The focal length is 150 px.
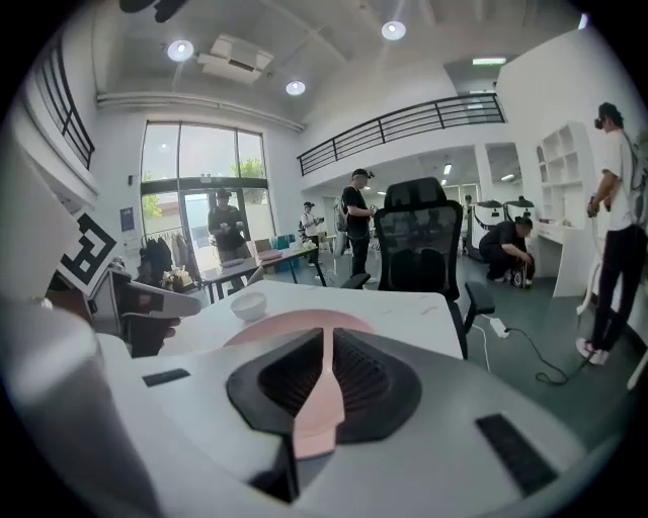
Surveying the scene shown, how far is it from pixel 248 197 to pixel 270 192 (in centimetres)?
71.7

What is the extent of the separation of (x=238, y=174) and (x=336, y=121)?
333.2 centimetres

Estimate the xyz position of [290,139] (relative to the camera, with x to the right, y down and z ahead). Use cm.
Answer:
(-144.1, -425.7, 466.6)

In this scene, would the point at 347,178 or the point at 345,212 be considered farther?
the point at 347,178

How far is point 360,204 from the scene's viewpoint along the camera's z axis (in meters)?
1.798

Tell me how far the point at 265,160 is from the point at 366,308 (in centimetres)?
543.7

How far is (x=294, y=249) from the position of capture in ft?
5.376

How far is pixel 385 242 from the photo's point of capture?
2.953 ft

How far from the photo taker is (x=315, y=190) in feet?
18.663

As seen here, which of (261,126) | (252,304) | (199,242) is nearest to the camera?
(252,304)

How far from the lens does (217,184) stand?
10.590 feet

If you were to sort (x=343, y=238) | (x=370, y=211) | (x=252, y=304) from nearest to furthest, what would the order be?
(x=252, y=304) → (x=370, y=211) → (x=343, y=238)

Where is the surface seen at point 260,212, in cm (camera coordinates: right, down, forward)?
(-211.7, -132.2, 436.1)

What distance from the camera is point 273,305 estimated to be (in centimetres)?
42.7

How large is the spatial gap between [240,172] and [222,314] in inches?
189.30

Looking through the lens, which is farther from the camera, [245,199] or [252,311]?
[245,199]

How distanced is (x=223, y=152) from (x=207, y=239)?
248.2 centimetres

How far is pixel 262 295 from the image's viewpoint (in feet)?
1.312

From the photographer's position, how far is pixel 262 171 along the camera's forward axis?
4.296 metres

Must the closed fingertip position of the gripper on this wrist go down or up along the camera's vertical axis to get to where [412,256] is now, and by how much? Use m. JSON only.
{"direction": "up", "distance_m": 0.050}

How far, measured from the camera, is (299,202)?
513.0 centimetres

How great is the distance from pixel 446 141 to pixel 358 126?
229.6 centimetres

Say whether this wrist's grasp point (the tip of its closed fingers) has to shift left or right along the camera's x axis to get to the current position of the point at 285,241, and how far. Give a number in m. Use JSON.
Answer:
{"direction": "left", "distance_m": 1.078}

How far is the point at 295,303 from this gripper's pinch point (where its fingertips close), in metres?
0.343

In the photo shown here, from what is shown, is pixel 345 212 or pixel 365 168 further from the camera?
pixel 365 168

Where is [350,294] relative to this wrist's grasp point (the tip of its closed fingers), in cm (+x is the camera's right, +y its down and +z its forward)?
(6.8, 5.9, 32.2)

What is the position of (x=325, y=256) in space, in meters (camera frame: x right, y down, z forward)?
(-0.127, 0.016, 4.661)
